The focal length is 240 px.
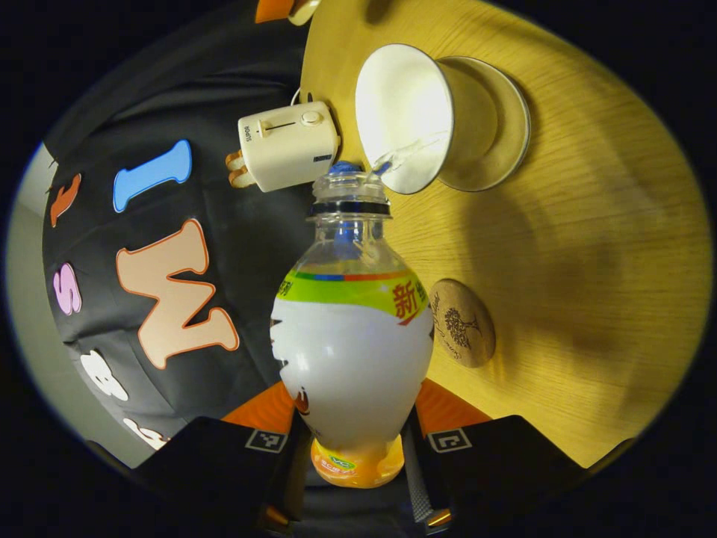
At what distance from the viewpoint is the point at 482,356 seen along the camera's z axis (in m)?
0.229

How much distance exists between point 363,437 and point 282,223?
0.605 metres

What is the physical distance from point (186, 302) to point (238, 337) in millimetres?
178

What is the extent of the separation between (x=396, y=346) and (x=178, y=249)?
649 millimetres

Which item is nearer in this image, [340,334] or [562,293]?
[340,334]

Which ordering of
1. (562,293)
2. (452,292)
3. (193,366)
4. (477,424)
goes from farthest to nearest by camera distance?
(193,366), (452,292), (562,293), (477,424)

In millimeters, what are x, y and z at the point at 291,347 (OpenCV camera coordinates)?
(-24, 31, 78)

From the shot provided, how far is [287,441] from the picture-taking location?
2.47 inches

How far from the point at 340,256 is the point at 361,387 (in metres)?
0.054

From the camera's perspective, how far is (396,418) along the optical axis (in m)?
0.082

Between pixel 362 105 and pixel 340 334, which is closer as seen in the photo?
pixel 340 334

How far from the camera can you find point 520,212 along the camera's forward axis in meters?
0.138

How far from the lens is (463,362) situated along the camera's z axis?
26.9 centimetres

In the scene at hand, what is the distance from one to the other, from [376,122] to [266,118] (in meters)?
0.305

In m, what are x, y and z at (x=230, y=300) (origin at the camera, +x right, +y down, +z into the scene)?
(-0.334, 0.090, 0.555)

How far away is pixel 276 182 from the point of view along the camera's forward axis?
1.622ft

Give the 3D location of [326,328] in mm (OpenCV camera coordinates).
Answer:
(-11, 22, 75)

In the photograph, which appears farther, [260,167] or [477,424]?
[260,167]

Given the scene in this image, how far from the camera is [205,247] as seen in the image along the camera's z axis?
1.725 ft

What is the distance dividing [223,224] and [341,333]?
60.6 cm

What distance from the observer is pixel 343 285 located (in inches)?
3.18

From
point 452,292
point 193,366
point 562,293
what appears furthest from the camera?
point 193,366

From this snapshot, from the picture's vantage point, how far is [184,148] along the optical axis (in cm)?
47.8
